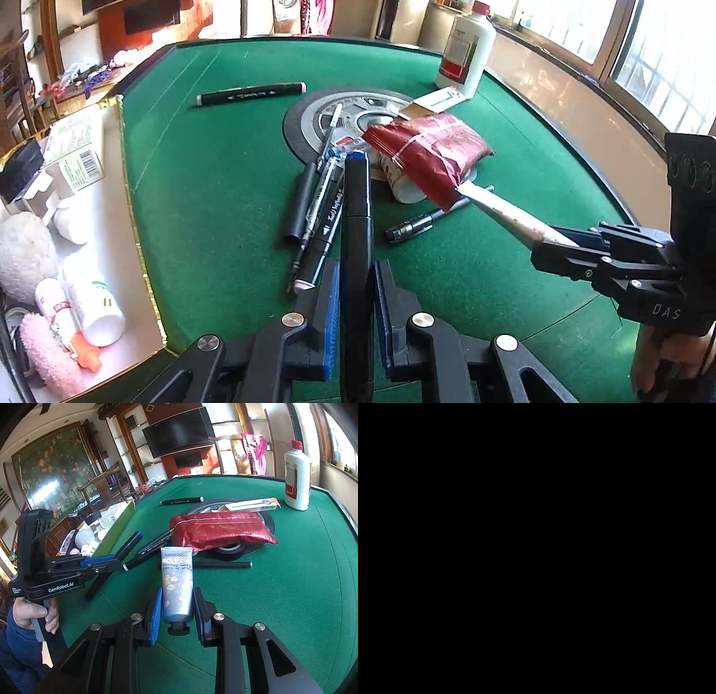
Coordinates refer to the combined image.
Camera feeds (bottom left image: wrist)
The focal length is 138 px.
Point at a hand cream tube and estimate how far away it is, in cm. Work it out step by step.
Pixel: (177, 582)
Edge pixels: (162, 591), (192, 590)
Size in pixels = √((192 - 162)² + (591 - 590)²) = 30 px
Real size ≈ 2.5 cm
Distance = focal length · real size / size in pixels = 138 · 2.5 / 30 = 11.5 cm
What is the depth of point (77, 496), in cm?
229.2
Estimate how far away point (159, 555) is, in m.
0.257
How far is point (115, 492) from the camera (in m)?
1.582
